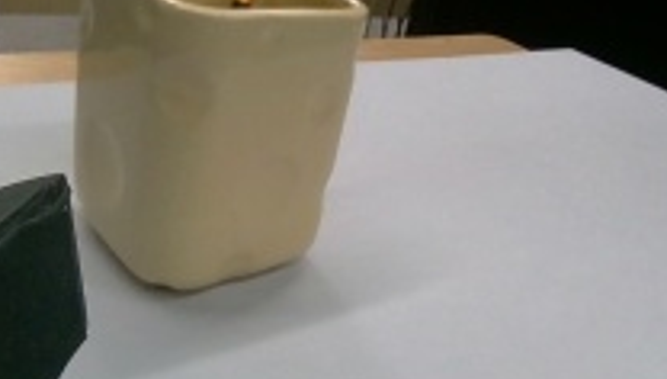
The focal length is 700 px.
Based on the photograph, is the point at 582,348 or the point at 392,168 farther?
the point at 392,168

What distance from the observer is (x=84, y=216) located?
280mm

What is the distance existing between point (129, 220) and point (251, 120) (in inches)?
2.29

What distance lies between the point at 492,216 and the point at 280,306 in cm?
15.1

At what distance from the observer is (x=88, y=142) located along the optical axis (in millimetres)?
262

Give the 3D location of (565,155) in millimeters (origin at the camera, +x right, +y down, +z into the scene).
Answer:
(160, -23, 473)

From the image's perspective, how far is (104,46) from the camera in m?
0.239

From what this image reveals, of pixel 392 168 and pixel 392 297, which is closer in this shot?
pixel 392 297

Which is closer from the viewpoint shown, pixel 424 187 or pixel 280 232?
pixel 280 232

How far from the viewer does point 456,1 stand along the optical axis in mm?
1593

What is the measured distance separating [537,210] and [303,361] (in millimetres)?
196

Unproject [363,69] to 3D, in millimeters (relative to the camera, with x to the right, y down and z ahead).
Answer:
(24, -94, 548)

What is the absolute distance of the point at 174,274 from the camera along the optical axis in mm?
252

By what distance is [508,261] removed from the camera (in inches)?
13.22

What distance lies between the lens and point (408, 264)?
0.317 meters

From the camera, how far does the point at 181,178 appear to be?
0.232 meters

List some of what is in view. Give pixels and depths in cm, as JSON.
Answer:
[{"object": "cup", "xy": [213, 110], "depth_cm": 22.2}]
